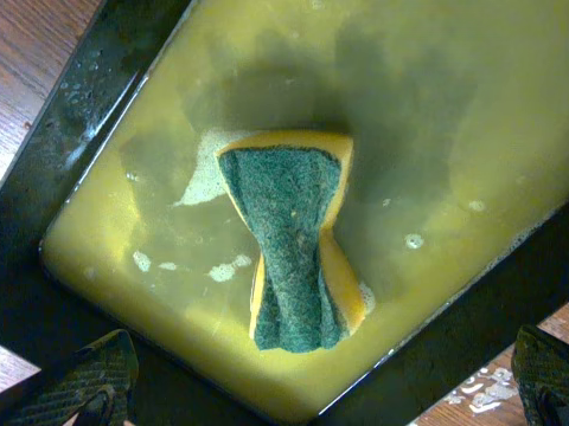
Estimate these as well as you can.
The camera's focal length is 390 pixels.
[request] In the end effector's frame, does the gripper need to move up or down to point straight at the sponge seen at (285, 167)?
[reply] up
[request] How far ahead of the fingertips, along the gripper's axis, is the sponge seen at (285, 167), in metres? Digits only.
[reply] 0.059
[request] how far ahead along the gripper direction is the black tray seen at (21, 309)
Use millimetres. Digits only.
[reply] 65
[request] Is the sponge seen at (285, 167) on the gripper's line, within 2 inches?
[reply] Yes.
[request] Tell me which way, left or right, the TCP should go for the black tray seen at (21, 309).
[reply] left
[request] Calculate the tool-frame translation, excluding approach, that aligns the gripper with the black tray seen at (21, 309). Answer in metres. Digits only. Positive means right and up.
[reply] -0.137, -0.043
